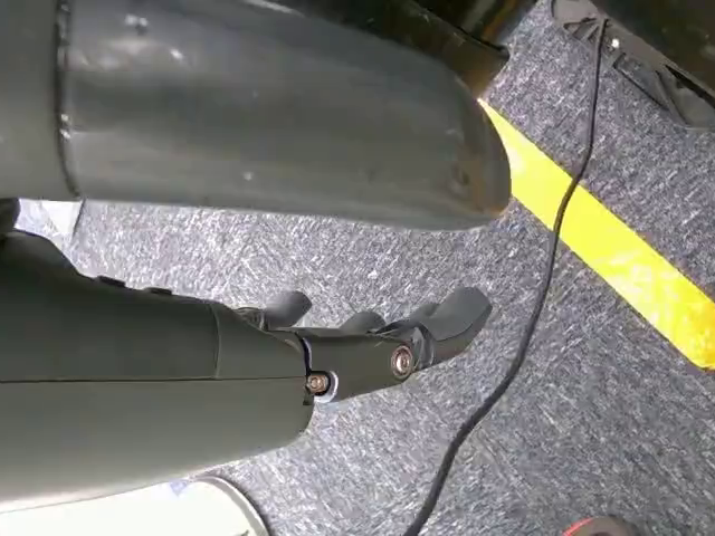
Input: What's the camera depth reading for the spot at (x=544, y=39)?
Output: 0.50 m
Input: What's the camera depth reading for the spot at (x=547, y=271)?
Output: 0.53 m
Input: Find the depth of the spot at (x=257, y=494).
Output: 0.88 m
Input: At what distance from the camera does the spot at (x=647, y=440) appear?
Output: 0.50 m
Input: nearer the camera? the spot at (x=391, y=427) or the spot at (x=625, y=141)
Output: The spot at (x=625, y=141)
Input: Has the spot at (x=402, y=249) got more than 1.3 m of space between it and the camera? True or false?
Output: False
